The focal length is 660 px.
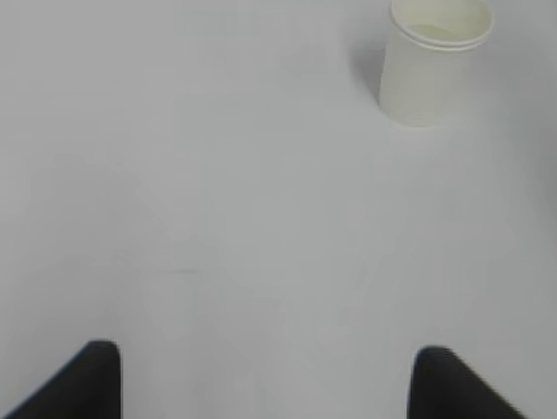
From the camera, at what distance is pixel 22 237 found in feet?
1.349

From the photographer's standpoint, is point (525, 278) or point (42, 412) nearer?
point (42, 412)

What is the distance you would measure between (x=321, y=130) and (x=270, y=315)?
0.528ft

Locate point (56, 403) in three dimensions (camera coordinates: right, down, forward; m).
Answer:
(-0.030, 0.026, 0.091)

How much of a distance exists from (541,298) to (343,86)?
8.56 inches

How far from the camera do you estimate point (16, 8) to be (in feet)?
1.823

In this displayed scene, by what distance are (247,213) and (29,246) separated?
0.138m

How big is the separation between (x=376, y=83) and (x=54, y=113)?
0.247m

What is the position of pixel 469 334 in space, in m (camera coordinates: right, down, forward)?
(0.111, 0.072, 0.394)

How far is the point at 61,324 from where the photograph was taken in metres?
0.377

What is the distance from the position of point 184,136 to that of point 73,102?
90 mm

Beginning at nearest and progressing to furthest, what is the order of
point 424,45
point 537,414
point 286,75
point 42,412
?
point 42,412 → point 537,414 → point 424,45 → point 286,75

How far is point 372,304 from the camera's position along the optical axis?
402 millimetres

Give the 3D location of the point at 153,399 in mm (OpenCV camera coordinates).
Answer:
(-66, 100, 354)

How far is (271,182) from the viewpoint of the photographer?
0.457m

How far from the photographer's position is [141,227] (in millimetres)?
424

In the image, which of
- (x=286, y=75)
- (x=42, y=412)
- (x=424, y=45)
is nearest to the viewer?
(x=42, y=412)

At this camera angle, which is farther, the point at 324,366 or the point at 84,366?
the point at 324,366

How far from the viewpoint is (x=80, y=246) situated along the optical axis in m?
0.411

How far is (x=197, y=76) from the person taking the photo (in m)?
0.520

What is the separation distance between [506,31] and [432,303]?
0.973ft

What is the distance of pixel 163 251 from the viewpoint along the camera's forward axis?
413 mm

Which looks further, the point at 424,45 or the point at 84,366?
the point at 424,45
